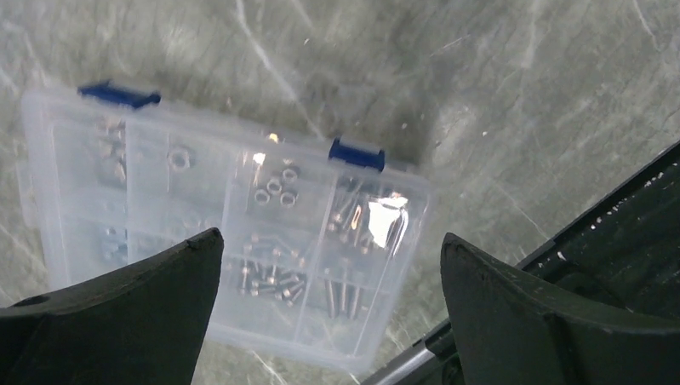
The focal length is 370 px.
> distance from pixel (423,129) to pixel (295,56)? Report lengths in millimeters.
79 millimeters
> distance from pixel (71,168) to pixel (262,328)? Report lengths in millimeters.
166 millimeters
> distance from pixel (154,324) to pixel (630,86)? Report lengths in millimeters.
234 millimeters
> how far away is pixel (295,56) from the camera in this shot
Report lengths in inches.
7.6 inches
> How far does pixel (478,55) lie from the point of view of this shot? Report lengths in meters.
0.185 meters
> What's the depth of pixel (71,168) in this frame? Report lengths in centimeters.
23.5 centimeters
